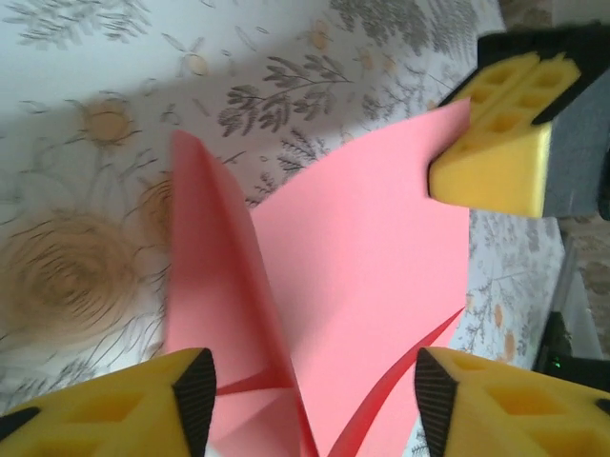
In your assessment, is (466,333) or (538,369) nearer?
(466,333)

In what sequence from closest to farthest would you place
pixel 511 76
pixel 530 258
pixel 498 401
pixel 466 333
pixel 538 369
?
pixel 498 401 < pixel 511 76 < pixel 466 333 < pixel 538 369 < pixel 530 258

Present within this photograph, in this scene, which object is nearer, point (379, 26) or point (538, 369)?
point (379, 26)

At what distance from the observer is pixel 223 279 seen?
0.464 feet

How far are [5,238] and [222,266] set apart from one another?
0.066 metres

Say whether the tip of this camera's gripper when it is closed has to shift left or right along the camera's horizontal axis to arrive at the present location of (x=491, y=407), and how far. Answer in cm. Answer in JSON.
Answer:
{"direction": "right", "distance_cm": 2.9}

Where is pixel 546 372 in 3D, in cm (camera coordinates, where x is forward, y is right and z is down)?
(41.0, 26.6, 16.1)

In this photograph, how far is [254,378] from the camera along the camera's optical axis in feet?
0.471

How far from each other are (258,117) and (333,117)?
0.056 m

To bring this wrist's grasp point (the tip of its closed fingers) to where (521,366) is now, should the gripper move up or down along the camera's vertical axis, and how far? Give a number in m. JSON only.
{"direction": "down", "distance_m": 0.109}

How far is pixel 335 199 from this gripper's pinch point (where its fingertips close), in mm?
46

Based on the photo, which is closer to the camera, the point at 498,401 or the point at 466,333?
the point at 498,401

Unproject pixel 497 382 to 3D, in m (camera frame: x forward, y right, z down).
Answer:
(0.070, 0.036, 0.029)

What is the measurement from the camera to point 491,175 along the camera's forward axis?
125 millimetres

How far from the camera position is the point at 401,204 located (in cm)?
13.0

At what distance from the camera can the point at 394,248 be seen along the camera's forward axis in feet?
0.441

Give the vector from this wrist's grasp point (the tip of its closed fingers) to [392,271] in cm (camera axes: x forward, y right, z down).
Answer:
(4.4, 2.9, -1.9)

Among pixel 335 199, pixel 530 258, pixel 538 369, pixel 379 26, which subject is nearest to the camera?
pixel 335 199

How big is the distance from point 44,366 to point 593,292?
0.795m

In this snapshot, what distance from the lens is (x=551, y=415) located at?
0.199 ft

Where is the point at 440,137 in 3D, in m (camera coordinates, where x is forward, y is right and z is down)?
(0.130, 0.047, -0.032)

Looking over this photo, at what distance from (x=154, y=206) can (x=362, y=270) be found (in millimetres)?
79

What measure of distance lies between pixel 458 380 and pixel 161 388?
0.057 metres

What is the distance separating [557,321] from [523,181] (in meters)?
0.448

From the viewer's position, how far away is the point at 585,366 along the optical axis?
1.300 feet

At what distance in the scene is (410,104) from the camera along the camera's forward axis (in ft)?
0.939

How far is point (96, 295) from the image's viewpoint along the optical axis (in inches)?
4.69
